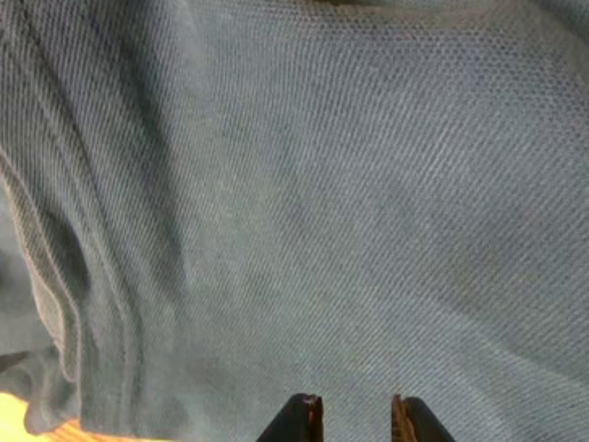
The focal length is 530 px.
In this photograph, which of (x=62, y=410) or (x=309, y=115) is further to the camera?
(x=62, y=410)

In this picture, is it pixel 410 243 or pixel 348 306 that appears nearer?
pixel 410 243

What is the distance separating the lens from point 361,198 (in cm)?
14.1

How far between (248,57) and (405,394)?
110mm

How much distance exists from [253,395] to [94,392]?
0.071 meters

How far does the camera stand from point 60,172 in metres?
0.178

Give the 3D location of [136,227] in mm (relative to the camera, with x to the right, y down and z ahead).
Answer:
(-52, 2, 185)

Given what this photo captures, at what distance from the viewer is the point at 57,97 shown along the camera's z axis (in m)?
0.166

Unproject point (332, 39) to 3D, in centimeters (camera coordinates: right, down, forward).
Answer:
(0.9, -4.3, 12.4)

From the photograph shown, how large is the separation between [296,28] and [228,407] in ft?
0.477

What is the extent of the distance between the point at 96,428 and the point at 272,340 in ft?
0.335

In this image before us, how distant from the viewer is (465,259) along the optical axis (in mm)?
131

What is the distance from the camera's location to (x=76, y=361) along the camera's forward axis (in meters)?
0.219

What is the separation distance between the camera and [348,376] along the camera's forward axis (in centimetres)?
17.1

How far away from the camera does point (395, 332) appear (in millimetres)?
154

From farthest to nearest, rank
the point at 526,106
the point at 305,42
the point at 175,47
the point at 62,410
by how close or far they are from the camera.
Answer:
1. the point at 62,410
2. the point at 175,47
3. the point at 305,42
4. the point at 526,106

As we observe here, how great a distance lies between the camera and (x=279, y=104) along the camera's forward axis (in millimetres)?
144

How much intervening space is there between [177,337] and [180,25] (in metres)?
0.113

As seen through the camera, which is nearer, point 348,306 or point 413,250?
point 413,250

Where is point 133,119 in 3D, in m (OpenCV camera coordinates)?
(-0.049, -0.031, 0.169)

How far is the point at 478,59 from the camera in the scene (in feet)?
0.361

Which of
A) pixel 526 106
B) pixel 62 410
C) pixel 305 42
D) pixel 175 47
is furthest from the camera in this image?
pixel 62 410

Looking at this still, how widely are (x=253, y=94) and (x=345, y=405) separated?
10.5cm
